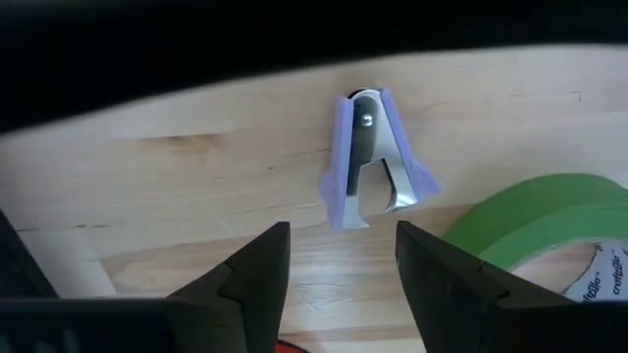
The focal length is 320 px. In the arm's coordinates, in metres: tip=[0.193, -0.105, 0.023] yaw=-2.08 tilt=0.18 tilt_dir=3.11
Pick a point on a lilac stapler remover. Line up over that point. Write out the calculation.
Lilac stapler remover: pixel (369, 137)
Going straight down, the gripper lands at: (336, 199)
Error right in the picture ~ 0.012 m
Error up in the picture ~ 0.025 m
Picture right, in the arm's axes = (cos(yaw), sin(yaw)) = (cos(-2.08), sin(-2.08)) = (-0.487, -0.873)
Picture up, in the arm's axes = (-sin(yaw), cos(yaw)) = (0.873, -0.487)
Move = error right * picture right + error up * picture up = 0.012 * (-0.487, -0.873) + 0.025 * (0.873, -0.487) = (0.016, -0.023) m
New position = tip + move = (0.193, -0.105) + (0.016, -0.023) = (0.209, -0.128) m
Distance to move = sqrt(0.016**2 + (-0.023)**2) = 0.028 m
Lined up before moving (within 0.02 m)? 0.028 >= 0.02, so no
